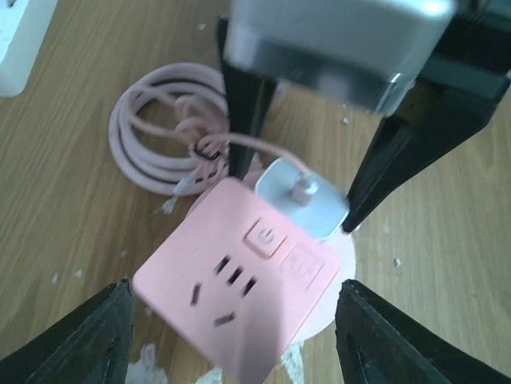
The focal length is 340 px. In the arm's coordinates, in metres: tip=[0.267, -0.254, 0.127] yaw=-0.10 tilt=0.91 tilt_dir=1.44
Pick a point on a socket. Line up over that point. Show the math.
Socket: pixel (237, 277)
Where the gripper would land: (231, 314)
Offset right in the picture ≈ 0.002 m
Offset up in the picture ≈ 0.012 m
Picture right, in the arm's axes = (cos(yaw), sin(yaw)) = (cos(-0.10), sin(-0.10)) = (0.995, -0.100)
Picture up, in the arm's axes = (-sin(yaw), cos(yaw)) = (0.100, 0.995)
Move = offset right * picture right + offset up * picture up = 0.002 * (0.995, -0.100) + 0.012 * (0.100, 0.995) = (0.003, 0.012) m
Target = tip + move = (0.267, -0.254) + (0.003, 0.012) = (0.270, -0.242) m
Distance to move = sqrt(0.003^2 + 0.012^2) = 0.012 m
Lined up before the move (within 0.02 m)? 0.012 < 0.02, so yes
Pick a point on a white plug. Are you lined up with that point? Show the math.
White plug: pixel (3, 19)
Where the gripper would land: (231, 314)
Offset right in the picture ≈ -0.174 m
Offset up in the picture ≈ 0.218 m
Picture right, in the arm's axes = (cos(yaw), sin(yaw)) = (cos(-0.10), sin(-0.10)) = (0.995, -0.100)
Picture up, in the arm's axes = (-sin(yaw), cos(yaw)) = (0.100, 0.995)
Move = offset right * picture right + offset up * picture up = -0.174 * (0.995, -0.100) + 0.218 * (0.100, 0.995) = (-0.151, 0.234) m
Target = tip + move = (0.267, -0.254) + (-0.151, 0.234) = (0.116, -0.020) m
Distance to move = sqrt((-0.151)^2 + 0.234^2) = 0.278 m
Lined up (within 0.02 m)? 0.278 >= 0.02, so no
